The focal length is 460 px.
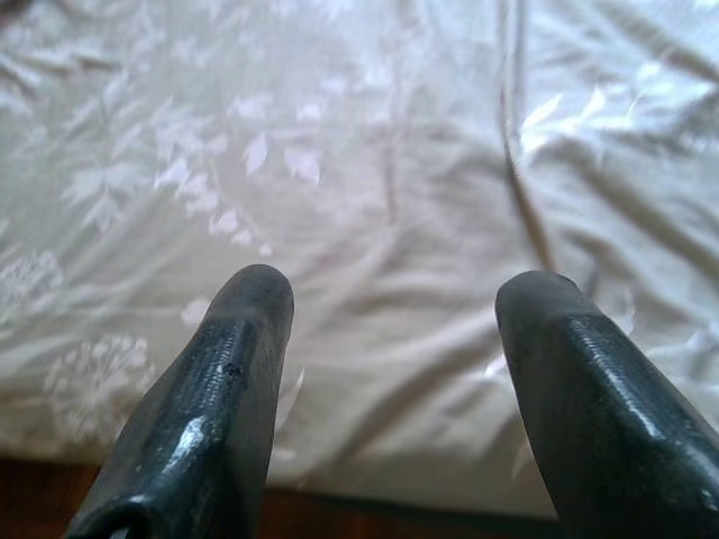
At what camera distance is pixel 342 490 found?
31.8 centimetres

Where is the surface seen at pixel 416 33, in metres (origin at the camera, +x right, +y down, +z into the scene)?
(0.055, -0.233, 0.440)

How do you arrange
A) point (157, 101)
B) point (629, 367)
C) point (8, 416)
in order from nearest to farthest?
point (629, 367) < point (8, 416) < point (157, 101)

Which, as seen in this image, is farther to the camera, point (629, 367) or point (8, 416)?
point (8, 416)

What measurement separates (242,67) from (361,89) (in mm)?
122

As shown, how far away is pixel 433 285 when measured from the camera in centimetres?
33.0

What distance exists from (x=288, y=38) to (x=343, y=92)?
0.096 m

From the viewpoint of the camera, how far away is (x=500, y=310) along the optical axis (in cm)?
10.5

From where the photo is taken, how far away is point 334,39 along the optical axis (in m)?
0.445

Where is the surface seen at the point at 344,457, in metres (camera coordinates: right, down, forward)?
(-0.011, 0.126, 0.302)

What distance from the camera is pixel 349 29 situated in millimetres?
449

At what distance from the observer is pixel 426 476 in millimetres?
305

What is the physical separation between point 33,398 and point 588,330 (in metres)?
0.390

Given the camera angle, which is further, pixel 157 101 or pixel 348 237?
pixel 157 101

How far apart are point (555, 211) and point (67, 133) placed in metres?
0.431

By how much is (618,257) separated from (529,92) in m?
0.169

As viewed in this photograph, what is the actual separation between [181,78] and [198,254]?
198mm

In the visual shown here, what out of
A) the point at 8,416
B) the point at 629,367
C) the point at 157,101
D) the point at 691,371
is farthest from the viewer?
the point at 157,101

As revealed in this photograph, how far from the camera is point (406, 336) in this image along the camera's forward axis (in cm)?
31.7

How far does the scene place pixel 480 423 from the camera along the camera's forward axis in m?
0.293

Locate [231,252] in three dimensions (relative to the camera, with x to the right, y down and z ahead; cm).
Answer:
(-10.1, -1.4, 35.3)

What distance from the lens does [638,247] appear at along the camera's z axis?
1.074ft
